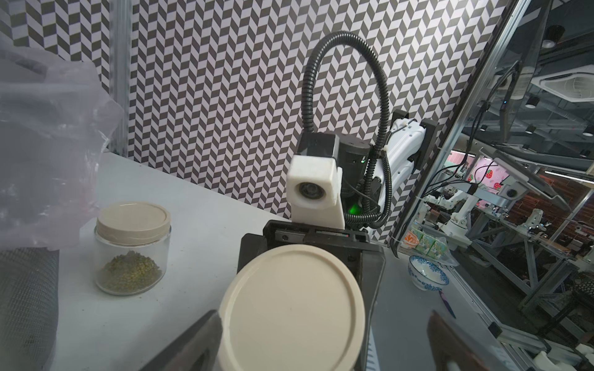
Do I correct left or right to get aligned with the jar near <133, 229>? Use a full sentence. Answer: With respect to the fingers, the jar near <133, 229> is located on the left.
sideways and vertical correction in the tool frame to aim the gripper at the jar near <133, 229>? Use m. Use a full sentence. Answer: Aligning the claw with the jar near <133, 229> in gripper coordinates takes 0.234 m left and 0.072 m down.
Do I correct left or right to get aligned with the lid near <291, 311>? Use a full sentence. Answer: With respect to the fingers, the lid near <291, 311> is located on the left.
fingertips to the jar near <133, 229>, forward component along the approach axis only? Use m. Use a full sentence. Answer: The forward offset of the jar near <133, 229> from the gripper's fingertips along the gripper's pointing direction is 0.162 m.
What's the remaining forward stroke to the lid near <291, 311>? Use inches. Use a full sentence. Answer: Moving straight along its axis, the tool tip reaches the level of the lid near <291, 311> after 0.6 in.
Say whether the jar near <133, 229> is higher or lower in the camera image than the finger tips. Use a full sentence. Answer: The jar near <133, 229> is higher in the camera image.
